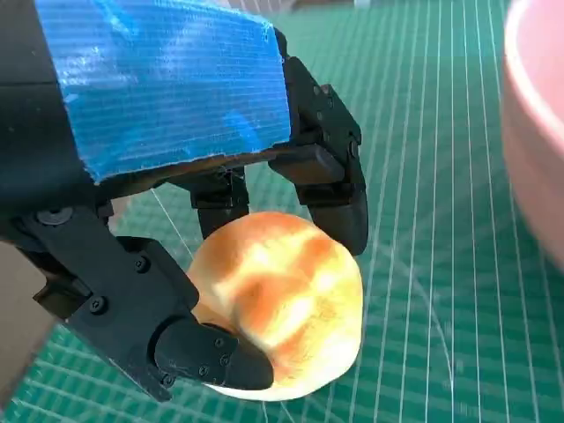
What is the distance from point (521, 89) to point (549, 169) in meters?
0.02

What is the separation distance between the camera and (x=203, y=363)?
8.9 centimetres

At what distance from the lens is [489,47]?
0.26 m

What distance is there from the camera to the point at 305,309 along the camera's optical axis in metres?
0.12

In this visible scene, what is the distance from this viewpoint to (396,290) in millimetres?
170

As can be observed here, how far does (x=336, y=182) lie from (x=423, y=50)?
0.21m

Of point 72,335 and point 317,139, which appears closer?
point 317,139

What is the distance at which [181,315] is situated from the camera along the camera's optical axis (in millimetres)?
86

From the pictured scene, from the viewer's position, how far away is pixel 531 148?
99 mm

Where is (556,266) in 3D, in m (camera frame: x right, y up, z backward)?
(0.128, -0.025, -0.159)

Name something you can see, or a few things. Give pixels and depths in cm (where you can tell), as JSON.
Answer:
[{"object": "green cutting mat", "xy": [432, 291], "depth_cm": 16.6}, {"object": "golden bread roll", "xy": [282, 304]}]

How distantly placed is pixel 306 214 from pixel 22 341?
184 mm

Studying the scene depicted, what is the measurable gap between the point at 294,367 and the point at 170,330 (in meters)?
0.05

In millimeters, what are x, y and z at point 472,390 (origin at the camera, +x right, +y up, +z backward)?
(78, -72, -139)

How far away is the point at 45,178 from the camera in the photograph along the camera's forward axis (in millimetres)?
53

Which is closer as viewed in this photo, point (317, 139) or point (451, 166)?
point (317, 139)

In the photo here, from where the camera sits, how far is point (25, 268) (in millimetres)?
234

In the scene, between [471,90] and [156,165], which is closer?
[156,165]
